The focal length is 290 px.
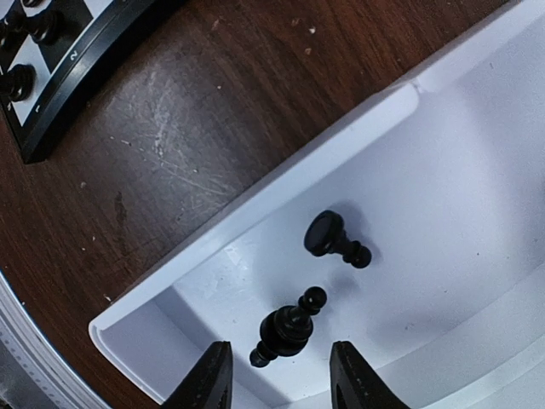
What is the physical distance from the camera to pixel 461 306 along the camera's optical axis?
4.00 inches

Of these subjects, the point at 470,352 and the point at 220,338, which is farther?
the point at 220,338

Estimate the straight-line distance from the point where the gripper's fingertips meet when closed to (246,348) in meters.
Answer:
0.038

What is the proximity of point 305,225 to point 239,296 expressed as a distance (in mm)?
42

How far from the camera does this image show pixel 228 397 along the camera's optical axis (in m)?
0.087

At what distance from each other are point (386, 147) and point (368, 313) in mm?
66

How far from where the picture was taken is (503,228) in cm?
9.0

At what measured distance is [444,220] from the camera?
0.307ft

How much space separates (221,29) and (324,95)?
4.4cm

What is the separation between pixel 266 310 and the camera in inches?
4.56

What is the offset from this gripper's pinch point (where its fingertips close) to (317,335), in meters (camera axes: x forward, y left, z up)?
(0.023, -0.016, -0.003)

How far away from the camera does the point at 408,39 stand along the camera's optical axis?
82 mm

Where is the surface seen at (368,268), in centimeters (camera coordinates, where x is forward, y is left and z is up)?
(10.3, -3.4, -2.5)

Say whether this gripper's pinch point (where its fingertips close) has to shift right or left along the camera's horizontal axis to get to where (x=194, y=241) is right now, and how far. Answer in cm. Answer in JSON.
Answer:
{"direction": "left", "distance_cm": 2.2}

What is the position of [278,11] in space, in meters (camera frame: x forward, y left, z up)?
(0.085, 0.000, 0.066)

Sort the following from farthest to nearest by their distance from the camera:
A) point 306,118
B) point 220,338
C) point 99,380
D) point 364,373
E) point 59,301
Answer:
point 99,380, point 59,301, point 220,338, point 306,118, point 364,373

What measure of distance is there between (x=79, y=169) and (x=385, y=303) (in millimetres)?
149

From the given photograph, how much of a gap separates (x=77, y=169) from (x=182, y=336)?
9.5 cm

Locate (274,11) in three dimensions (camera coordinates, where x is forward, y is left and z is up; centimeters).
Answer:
(8.6, 0.1, 6.6)

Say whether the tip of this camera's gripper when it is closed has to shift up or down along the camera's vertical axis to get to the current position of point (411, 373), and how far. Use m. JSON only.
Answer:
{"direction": "down", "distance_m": 0.020}

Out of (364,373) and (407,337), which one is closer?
(364,373)

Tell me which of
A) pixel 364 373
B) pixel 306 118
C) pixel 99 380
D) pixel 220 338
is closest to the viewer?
pixel 364 373

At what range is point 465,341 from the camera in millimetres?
95

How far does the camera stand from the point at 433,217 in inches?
3.70

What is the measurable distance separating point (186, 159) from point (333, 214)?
5.8 cm

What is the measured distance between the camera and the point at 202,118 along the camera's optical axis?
3.95 inches

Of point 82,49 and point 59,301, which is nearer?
point 82,49
